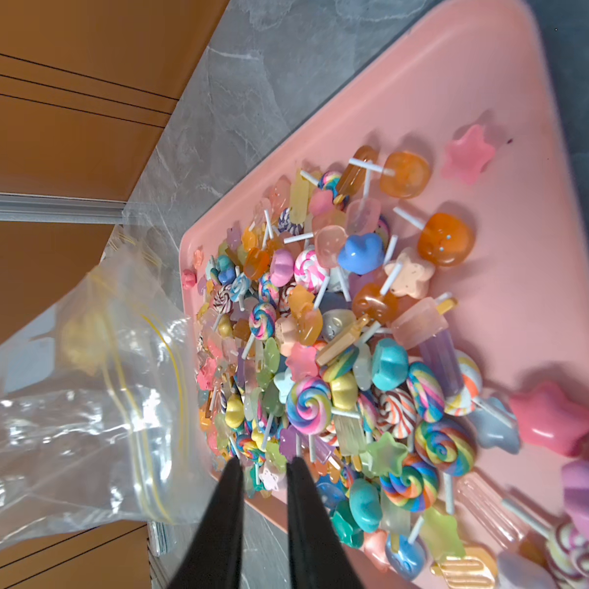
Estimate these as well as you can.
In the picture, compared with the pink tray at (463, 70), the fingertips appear lower.
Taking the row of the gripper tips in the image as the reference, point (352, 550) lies below it.
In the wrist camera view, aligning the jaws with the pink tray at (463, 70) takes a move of 3 inches to the right and 4 inches up.
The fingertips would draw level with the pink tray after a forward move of 4 inches.
